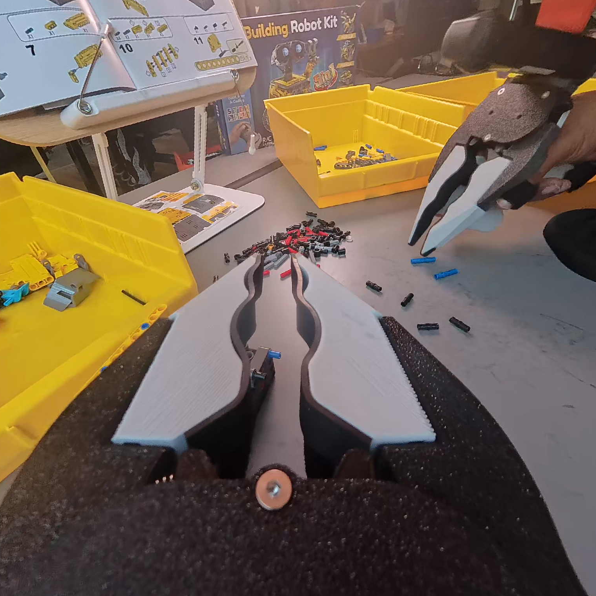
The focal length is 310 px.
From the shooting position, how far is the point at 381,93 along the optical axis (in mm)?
569

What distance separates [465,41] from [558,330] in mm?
224

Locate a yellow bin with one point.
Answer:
[70, 362]

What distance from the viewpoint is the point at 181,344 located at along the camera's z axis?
8.5 cm

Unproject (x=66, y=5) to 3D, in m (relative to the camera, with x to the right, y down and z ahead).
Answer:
(-0.195, -0.245, 0.249)

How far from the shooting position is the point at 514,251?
340 millimetres

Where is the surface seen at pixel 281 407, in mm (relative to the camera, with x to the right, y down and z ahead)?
(-12, 76, 219)

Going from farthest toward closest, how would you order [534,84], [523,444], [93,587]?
[534,84]
[523,444]
[93,587]

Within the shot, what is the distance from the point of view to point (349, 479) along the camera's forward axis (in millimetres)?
58

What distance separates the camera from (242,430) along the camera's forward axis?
0.243 ft

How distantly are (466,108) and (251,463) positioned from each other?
473 millimetres

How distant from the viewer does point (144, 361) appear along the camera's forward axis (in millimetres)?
80

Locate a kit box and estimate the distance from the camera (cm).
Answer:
[297, 49], 61.1 cm

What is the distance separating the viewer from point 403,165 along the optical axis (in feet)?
1.375

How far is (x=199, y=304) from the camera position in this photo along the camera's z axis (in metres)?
0.100

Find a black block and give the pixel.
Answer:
(267, 368)

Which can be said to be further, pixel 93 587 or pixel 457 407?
pixel 457 407

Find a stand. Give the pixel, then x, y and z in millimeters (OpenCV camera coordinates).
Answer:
[86, 111], at (-186, -162, 262)

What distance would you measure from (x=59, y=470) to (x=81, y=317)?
29.0cm

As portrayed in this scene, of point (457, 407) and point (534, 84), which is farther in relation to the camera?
point (534, 84)

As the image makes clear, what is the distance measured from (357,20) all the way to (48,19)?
61.0 cm
